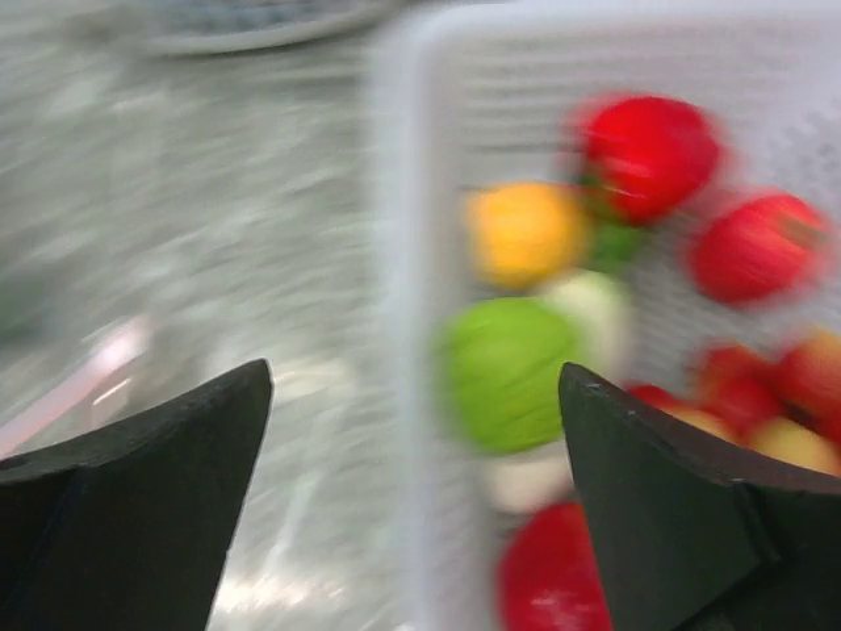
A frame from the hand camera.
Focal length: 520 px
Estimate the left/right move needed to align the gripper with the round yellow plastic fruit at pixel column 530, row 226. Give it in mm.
56 mm right
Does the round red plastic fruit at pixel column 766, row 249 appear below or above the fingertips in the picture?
Above
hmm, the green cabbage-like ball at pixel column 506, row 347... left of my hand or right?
Right
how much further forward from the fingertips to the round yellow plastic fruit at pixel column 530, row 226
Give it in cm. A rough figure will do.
About 13 cm
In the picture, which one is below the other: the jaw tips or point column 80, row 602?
Point column 80, row 602
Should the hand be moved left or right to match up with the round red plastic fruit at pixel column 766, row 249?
Right
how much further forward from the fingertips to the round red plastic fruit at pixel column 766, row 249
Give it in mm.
About 114 mm
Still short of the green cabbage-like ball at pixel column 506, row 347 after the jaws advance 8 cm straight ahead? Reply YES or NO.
NO
